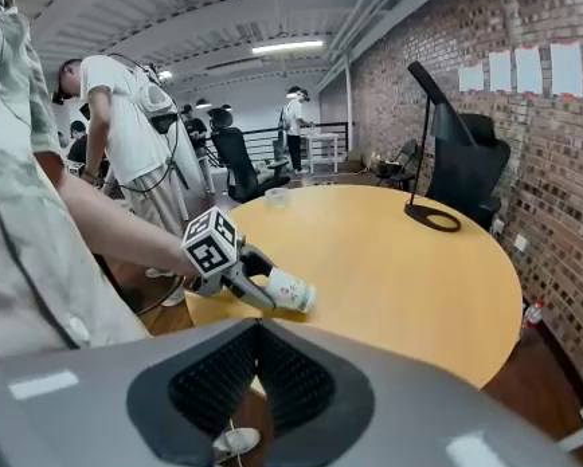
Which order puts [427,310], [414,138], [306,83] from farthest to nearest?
1. [306,83]
2. [414,138]
3. [427,310]

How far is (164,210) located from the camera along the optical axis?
908 mm

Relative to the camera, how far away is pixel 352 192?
3.039 ft

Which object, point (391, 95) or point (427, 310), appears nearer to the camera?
point (427, 310)

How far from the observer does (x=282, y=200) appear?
83.9 centimetres

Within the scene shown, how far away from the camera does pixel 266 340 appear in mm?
100

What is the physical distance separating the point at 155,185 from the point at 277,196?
23.48 inches

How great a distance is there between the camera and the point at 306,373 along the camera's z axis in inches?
2.97

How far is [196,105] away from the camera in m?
3.986

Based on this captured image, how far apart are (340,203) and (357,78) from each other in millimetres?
3856

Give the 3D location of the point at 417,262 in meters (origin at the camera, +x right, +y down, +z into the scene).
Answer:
(0.316, 0.075, 0.478)

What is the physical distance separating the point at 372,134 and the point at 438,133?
10.667 feet

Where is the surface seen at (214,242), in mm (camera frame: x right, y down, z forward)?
(-107, 13, 268)

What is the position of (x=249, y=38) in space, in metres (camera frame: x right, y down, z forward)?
(-0.686, -3.671, 2.792)

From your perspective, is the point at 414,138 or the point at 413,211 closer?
the point at 413,211

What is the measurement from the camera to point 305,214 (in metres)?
0.751

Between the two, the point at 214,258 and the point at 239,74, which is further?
the point at 239,74

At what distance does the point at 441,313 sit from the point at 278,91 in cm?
519.9

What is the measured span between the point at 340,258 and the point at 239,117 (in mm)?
4904

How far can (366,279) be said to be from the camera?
0.444 m

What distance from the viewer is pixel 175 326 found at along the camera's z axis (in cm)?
108.6

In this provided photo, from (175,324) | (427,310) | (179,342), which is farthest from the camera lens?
(175,324)

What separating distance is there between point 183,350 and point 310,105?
5.369 metres
